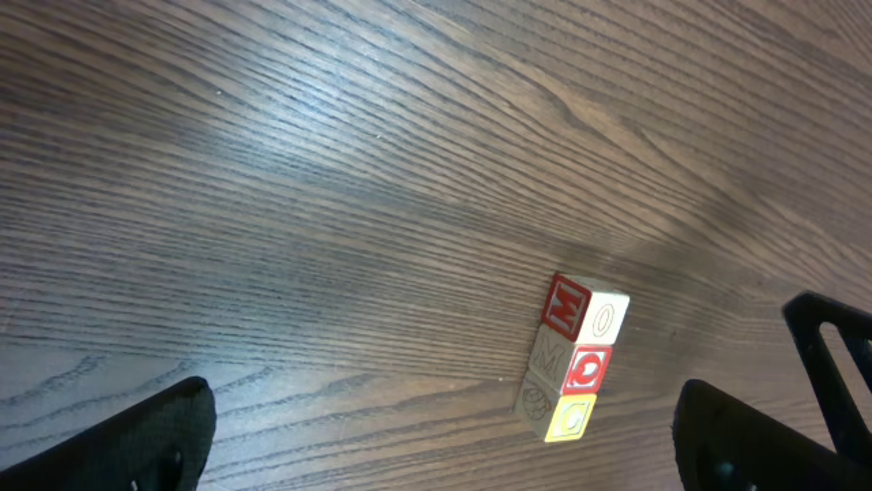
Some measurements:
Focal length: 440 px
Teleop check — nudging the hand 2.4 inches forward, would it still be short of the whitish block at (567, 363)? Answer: yes
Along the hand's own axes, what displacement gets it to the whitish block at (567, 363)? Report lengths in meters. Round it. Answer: 0.07 to the right; 0.09 down; 0.12 forward
